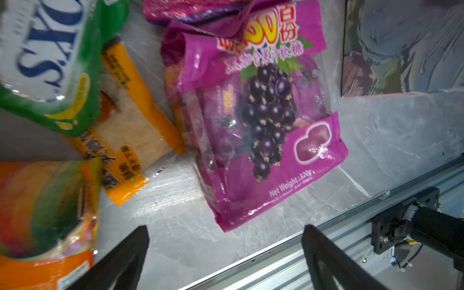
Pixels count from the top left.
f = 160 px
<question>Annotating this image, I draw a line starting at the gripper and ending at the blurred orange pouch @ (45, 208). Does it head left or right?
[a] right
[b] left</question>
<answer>[b] left</answer>
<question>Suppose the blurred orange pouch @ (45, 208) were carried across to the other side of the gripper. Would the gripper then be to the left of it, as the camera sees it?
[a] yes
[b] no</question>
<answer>[a] yes</answer>
